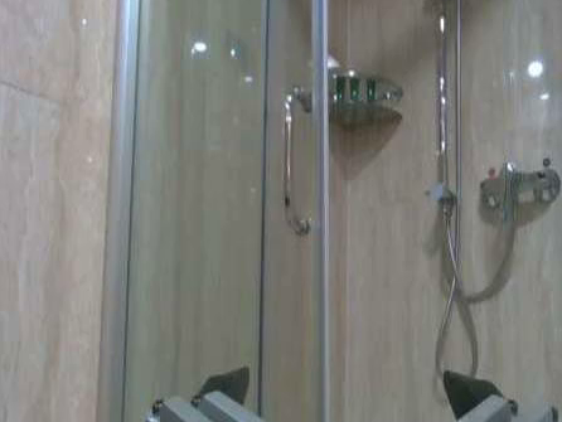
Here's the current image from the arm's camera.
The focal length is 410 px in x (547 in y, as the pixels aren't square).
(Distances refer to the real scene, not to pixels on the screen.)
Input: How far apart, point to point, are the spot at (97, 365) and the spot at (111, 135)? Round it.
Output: Around 0.34 m, point to point.
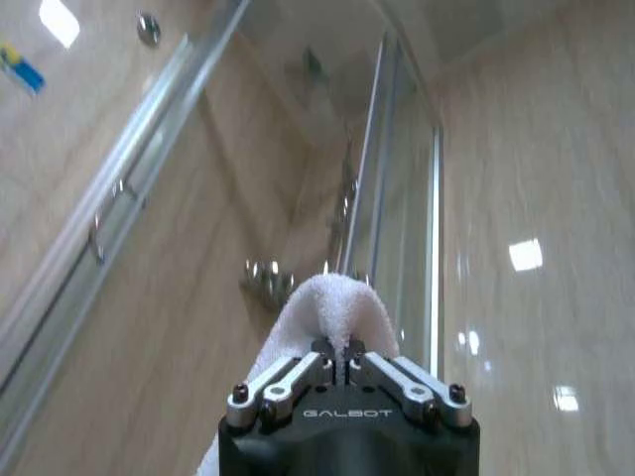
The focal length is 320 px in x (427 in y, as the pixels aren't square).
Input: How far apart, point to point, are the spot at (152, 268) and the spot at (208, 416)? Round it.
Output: Around 0.50 m, point to point.
